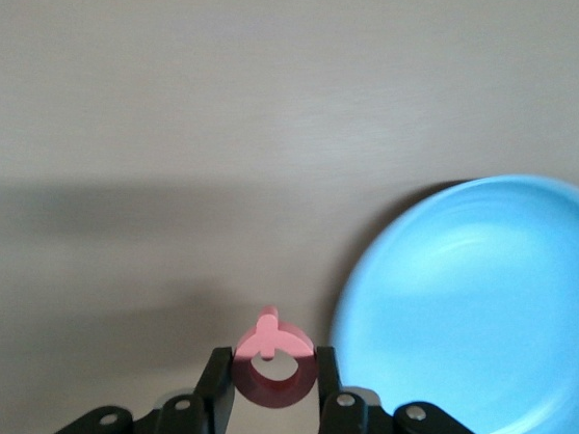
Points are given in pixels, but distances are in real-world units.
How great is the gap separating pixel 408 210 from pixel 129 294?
167mm

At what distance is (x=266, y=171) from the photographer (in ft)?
0.74

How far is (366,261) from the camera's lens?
217mm

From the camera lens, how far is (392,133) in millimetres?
232

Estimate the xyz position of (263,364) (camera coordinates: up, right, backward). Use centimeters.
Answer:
(-8.9, -1.5, -24.0)

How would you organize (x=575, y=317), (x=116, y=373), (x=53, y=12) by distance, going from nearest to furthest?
(x=53, y=12)
(x=116, y=373)
(x=575, y=317)

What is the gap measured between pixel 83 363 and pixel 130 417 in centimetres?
13.7

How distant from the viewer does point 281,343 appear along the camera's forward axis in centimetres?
14.2

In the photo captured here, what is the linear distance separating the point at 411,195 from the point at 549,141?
0.10 m

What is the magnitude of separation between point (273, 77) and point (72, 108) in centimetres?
10.7

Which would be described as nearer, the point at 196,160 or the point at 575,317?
the point at 196,160

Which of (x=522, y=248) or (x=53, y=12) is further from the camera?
(x=522, y=248)

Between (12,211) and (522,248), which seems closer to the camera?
(12,211)

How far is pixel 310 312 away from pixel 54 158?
162 millimetres

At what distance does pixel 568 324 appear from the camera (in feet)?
0.82

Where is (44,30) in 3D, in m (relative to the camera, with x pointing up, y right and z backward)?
(0.094, -0.123, -0.205)

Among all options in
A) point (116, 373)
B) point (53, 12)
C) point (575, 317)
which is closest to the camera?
point (53, 12)

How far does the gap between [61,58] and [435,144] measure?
208 mm

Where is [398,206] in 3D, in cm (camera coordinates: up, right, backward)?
(0.6, 6.5, -23.7)

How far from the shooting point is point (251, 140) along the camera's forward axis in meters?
0.22

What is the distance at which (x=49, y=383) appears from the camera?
0.22 m

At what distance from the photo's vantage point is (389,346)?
239 mm

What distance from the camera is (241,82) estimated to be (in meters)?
0.22
